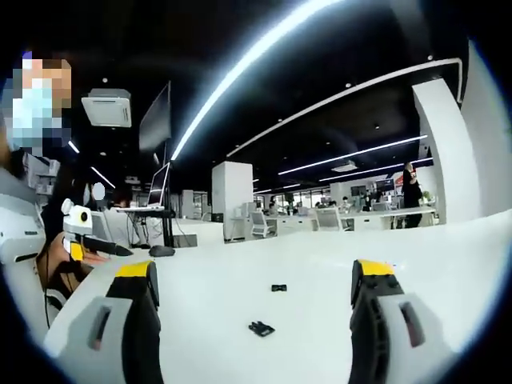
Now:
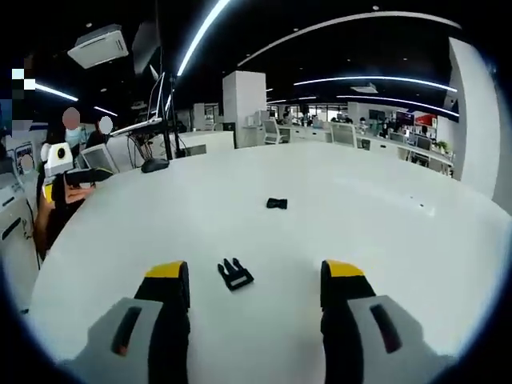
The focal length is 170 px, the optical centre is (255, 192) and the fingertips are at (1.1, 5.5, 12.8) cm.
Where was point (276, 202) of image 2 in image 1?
[278, 287]
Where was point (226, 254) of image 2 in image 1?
[251, 320]
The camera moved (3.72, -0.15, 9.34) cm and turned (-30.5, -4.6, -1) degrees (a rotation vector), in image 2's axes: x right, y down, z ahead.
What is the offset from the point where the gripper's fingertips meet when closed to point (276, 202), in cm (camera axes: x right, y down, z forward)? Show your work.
Same point in image 1: (278, 287)
Lens distortion: too large to triangulate
Depth ≈ 23.3 cm
Right of the camera = (x - centre x) * depth / focal length = (276 - 255) * 23.3 / 170 = 2.9 cm
Down from the camera = (y - centre y) * depth / focal length = (202 - 192) * 23.3 / 170 = 1.4 cm
Offset = (right, down, depth) - fingertips = (2.9, 1.4, 23.3) - (1.1, 5.5, 12.8) = (1.8, -4.1, 10.5) cm
Between the fingers? no
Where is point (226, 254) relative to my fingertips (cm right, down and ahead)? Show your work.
Same point in image 1: (251, 320)
Lens distortion: too large to triangulate
Depth ≈ 15.1 cm
Right of the camera ≈ -2.7 cm
Down from the camera ≈ 5.9 cm
Offset = (right, down, depth) - fingertips = (-2.7, 5.9, 15.1) - (1.1, 5.5, 12.8) = (-3.8, 0.4, 2.3) cm
Between the fingers? no
